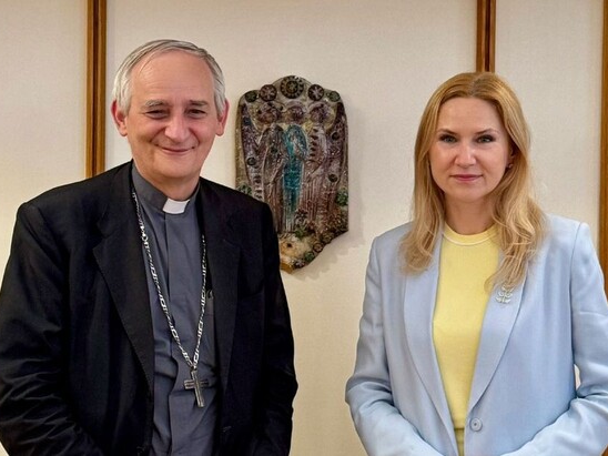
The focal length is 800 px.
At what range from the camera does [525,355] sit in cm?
186

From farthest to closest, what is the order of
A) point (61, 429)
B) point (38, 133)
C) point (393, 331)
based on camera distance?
point (38, 133) → point (393, 331) → point (61, 429)

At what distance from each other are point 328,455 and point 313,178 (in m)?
0.92

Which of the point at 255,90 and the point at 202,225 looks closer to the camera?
the point at 202,225

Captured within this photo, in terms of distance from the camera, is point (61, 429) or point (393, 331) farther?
point (393, 331)

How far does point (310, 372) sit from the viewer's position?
267 cm

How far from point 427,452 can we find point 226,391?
488 mm

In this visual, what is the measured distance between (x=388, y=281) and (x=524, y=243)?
13.7 inches

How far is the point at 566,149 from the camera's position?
2.65 metres

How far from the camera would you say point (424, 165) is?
80.5 inches

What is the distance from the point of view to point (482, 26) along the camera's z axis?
2611mm

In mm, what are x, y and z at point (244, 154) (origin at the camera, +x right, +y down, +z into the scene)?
(-192, -237, 2594)

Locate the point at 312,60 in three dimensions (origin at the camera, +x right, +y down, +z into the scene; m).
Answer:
(0.03, -0.55, 2.61)

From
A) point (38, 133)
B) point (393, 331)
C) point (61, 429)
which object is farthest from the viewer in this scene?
point (38, 133)

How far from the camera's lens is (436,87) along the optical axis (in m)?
2.63

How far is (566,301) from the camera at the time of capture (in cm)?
189

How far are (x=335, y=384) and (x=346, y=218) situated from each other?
56 cm

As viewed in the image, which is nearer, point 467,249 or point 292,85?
point 467,249

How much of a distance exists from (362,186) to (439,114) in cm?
70

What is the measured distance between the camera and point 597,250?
2662 mm

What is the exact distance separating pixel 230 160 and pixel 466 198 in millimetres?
949

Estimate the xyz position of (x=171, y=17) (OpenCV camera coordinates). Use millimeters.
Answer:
(-428, -681, 2584)

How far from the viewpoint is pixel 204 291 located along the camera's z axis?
1880 mm
